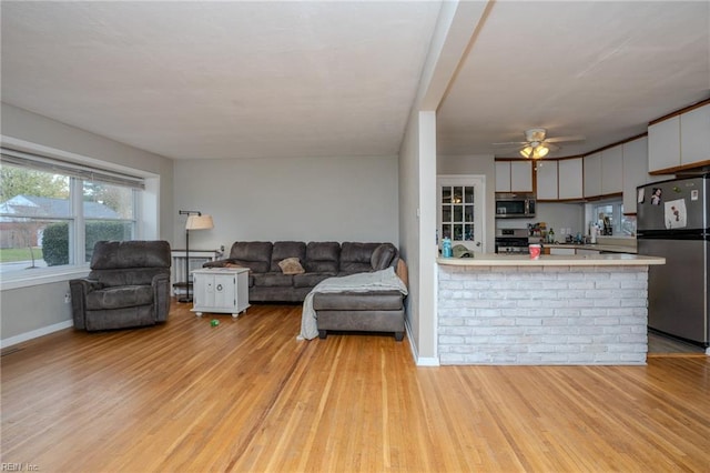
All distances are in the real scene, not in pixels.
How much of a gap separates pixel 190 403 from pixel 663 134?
527 centimetres

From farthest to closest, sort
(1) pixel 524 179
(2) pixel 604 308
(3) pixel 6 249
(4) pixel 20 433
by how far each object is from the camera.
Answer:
(1) pixel 524 179
(3) pixel 6 249
(2) pixel 604 308
(4) pixel 20 433

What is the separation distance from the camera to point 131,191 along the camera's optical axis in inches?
220

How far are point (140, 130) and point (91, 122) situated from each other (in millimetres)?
505

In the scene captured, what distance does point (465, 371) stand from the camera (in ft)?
9.23

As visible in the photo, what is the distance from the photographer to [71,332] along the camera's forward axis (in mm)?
3936

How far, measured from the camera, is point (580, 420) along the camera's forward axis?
208 centimetres

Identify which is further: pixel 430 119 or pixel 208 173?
pixel 208 173

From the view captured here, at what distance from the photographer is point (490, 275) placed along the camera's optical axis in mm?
2939

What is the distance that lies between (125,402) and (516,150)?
5612 mm

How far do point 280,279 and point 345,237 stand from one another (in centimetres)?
143

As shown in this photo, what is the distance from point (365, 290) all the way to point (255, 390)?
153 centimetres

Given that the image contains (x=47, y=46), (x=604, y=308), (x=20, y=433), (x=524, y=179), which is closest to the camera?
(x=20, y=433)

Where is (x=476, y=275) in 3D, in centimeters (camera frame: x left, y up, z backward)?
(-107, -35, -294)

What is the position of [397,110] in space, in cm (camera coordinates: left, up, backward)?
(-47, 137, -364)

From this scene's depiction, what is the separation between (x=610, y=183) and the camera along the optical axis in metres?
4.81

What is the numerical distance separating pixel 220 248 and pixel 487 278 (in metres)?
4.94

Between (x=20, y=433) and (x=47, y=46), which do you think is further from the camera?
(x=47, y=46)

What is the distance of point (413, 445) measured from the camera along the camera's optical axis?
1.85 metres

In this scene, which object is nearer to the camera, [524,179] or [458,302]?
[458,302]

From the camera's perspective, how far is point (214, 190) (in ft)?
20.5

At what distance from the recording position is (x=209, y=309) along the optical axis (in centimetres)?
466

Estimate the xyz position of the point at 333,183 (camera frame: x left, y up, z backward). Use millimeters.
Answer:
(391, 953, -6023)
